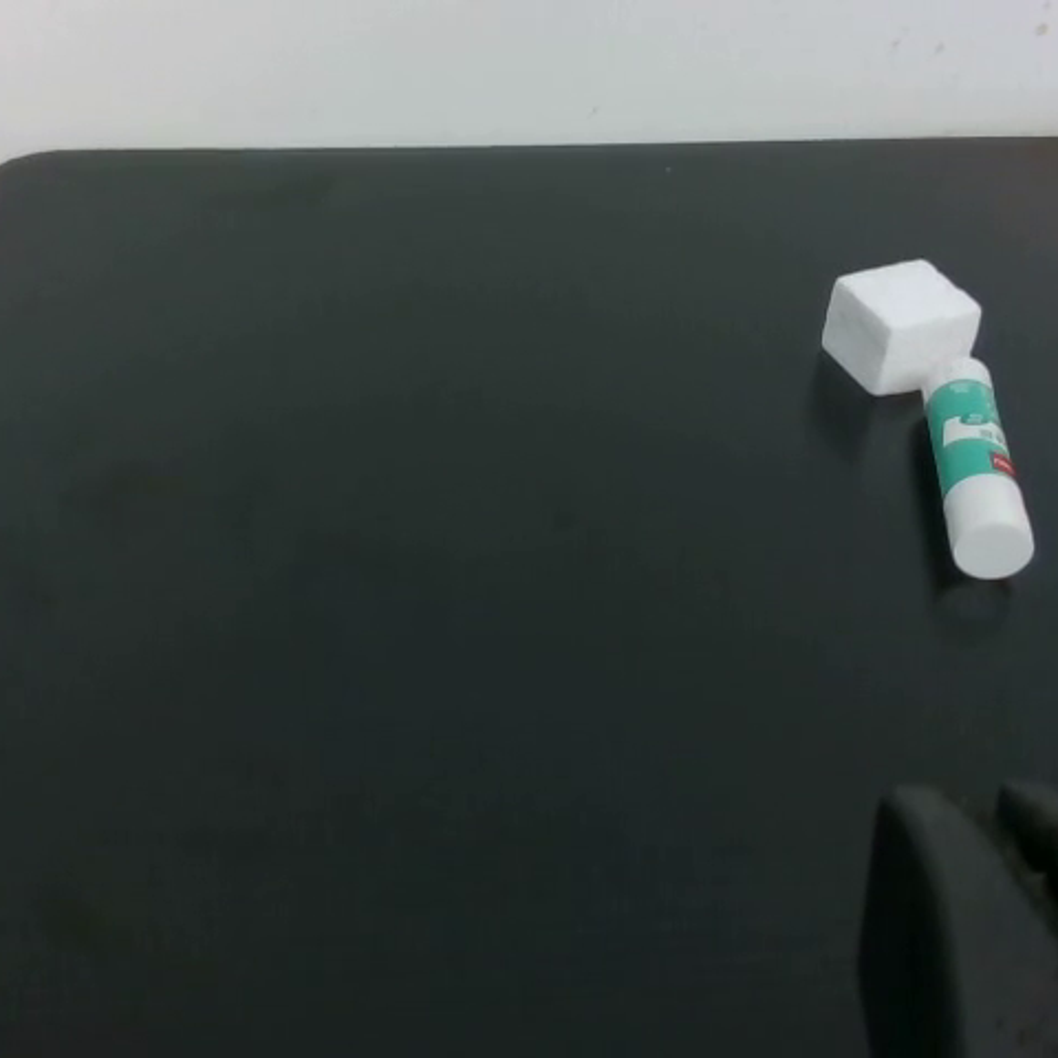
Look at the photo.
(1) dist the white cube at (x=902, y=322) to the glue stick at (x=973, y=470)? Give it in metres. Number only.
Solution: 0.069
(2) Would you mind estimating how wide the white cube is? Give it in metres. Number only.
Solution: 0.043
